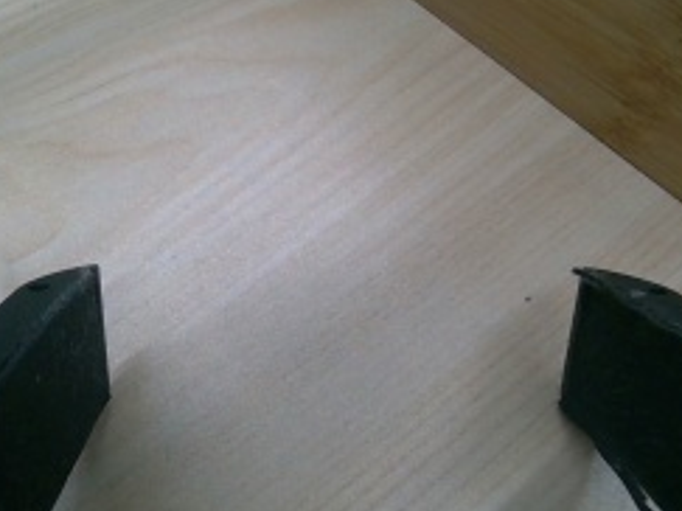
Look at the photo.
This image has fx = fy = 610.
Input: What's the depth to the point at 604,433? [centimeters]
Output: 8.5 cm
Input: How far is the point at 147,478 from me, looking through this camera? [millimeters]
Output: 92 mm
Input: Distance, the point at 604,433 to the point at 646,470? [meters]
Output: 0.008 m
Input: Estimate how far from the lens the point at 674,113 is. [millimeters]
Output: 119 mm
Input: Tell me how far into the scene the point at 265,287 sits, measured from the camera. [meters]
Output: 0.111 m
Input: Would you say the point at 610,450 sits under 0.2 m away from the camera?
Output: yes
